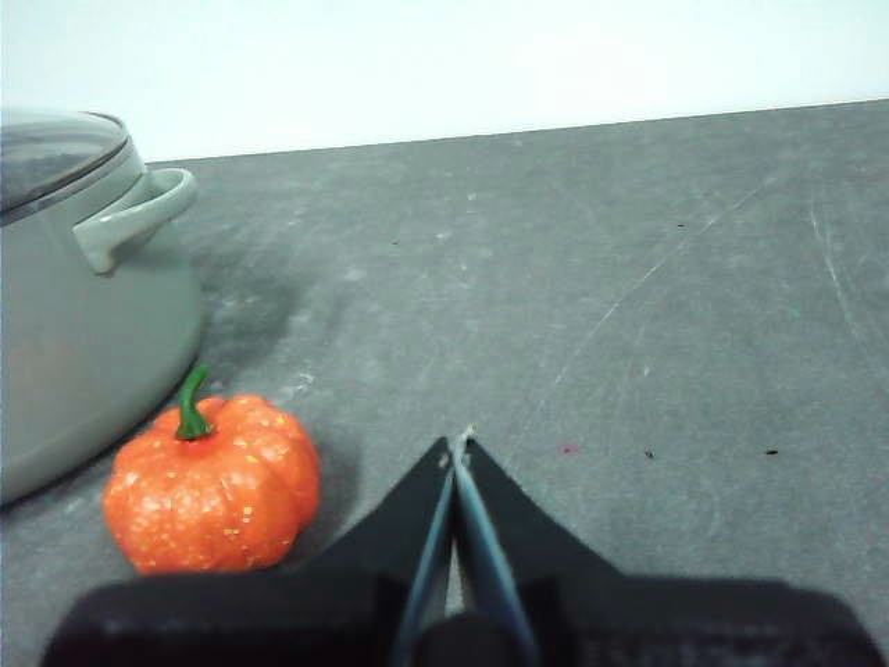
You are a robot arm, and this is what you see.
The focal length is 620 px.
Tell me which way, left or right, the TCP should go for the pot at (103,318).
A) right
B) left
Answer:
B) left
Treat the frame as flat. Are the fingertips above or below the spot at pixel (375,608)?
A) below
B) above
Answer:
B) above
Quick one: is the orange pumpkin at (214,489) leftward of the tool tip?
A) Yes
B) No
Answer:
A) Yes
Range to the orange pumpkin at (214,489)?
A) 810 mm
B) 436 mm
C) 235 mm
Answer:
C) 235 mm
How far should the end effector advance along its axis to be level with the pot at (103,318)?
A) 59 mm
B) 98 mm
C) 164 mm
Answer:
C) 164 mm
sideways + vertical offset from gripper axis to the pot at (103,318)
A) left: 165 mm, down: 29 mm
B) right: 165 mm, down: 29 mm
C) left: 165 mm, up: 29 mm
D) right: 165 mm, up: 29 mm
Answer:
A) left: 165 mm, down: 29 mm
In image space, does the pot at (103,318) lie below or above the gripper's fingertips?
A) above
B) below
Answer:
A) above
